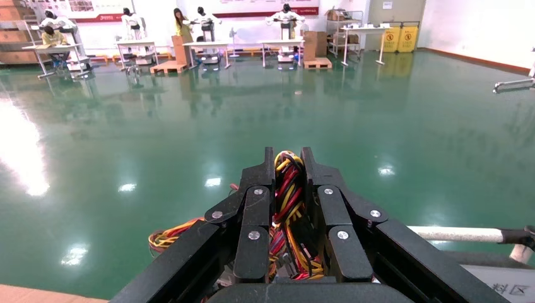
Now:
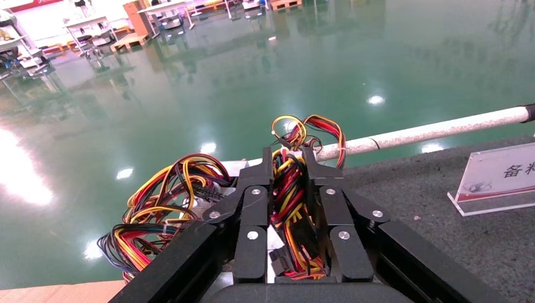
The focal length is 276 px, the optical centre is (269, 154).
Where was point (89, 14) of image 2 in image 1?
[140, 37]
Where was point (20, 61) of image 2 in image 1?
[67, 64]
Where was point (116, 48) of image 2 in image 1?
[154, 70]
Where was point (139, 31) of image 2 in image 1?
[179, 60]
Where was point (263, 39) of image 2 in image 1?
[289, 91]
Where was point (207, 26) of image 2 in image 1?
[241, 68]
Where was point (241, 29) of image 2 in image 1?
[272, 78]
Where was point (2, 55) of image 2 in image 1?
[54, 56]
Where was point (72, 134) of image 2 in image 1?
[92, 140]
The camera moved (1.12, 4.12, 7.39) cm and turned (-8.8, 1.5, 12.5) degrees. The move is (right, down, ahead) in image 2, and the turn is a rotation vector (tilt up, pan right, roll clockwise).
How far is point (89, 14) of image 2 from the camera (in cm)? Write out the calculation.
In image 1: (140, 37)
Lens distortion: small
Corrected for the turn = (140, 37) rotated by (8.8, -1.5, -12.5) degrees = (92, 17)
Parallax in x = 92 - 89 = 3 px, too small to triangulate
Depth by eye ≈ 733.4 cm
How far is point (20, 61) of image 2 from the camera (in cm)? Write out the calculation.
In image 1: (67, 64)
Lens distortion: small
Corrected for the turn = (67, 64) rotated by (8.8, -1.5, -12.5) degrees = (24, 64)
Parallax in x = 24 - 20 = 4 px, too small to triangulate
Depth by eye ≈ 694.0 cm
